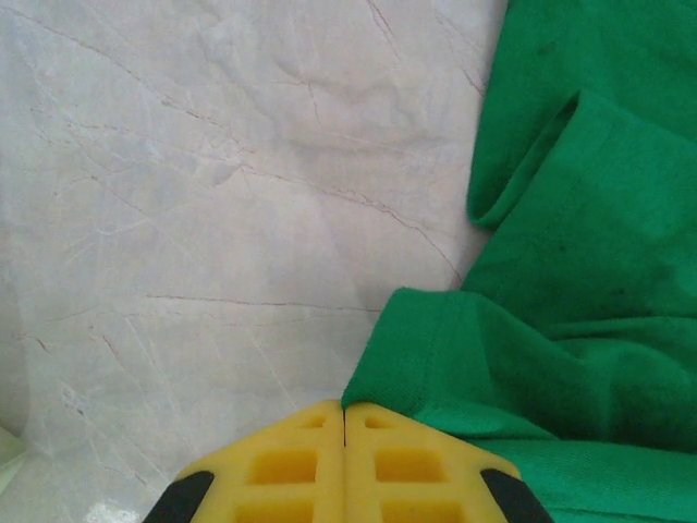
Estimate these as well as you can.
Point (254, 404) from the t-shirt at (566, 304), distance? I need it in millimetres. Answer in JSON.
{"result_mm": 126}

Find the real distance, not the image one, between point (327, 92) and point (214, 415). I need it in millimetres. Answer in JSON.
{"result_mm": 128}

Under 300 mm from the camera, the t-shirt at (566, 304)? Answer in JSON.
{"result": true}

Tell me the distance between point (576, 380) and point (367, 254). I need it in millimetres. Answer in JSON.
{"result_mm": 87}

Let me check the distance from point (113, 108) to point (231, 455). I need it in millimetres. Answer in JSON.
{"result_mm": 141}

